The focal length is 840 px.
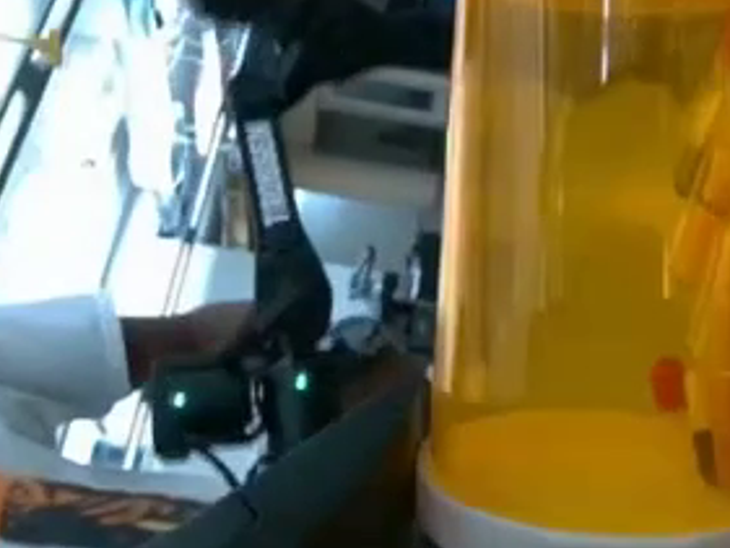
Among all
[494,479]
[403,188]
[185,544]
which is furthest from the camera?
[403,188]

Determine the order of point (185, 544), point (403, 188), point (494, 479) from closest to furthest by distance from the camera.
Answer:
point (185, 544) < point (494, 479) < point (403, 188)

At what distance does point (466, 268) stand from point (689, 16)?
0.04 m

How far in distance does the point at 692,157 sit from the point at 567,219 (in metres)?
0.01

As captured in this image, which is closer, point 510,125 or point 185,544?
point 185,544

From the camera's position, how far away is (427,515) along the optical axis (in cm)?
9.3

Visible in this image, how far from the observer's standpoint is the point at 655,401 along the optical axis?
0.273 ft

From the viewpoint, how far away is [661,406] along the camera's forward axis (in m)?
0.08

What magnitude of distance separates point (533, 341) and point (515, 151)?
2.0cm

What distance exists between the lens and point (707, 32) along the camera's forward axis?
81 millimetres

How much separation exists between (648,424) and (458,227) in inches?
1.19

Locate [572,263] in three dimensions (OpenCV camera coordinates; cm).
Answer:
(2.2, -0.1, 8.5)

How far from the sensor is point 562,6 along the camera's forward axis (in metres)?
0.09

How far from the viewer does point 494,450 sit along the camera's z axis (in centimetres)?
8.9

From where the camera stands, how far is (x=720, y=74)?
8.1 cm

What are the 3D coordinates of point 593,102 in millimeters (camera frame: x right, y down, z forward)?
(24, -18, 84)

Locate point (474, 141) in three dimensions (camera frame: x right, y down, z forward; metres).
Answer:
(0.012, -0.015, 0.093)

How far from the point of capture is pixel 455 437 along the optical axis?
9.3 centimetres

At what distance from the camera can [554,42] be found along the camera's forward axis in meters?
0.09

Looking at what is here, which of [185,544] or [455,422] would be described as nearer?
[185,544]

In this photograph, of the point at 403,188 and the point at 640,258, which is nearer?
the point at 640,258

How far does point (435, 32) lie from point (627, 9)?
2.273 ft
